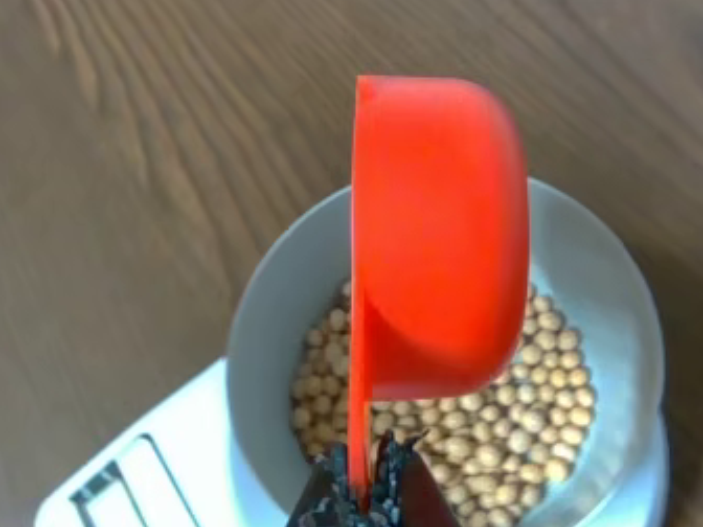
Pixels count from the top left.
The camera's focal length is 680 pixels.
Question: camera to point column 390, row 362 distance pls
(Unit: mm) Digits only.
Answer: 99

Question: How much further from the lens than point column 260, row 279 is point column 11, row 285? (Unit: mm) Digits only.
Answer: 134

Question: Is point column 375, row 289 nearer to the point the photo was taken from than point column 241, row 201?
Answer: yes

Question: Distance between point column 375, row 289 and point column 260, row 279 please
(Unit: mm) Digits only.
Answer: 120

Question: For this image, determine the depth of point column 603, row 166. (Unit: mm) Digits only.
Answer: 297

